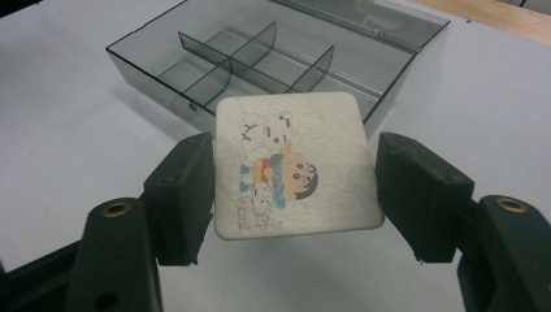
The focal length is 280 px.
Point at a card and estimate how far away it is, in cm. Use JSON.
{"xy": [325, 122], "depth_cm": 9.8}
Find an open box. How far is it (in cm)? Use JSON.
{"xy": [260, 52], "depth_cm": 25.1}
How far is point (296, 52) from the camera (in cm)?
25.7
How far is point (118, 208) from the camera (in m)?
0.07
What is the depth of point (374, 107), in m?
0.16
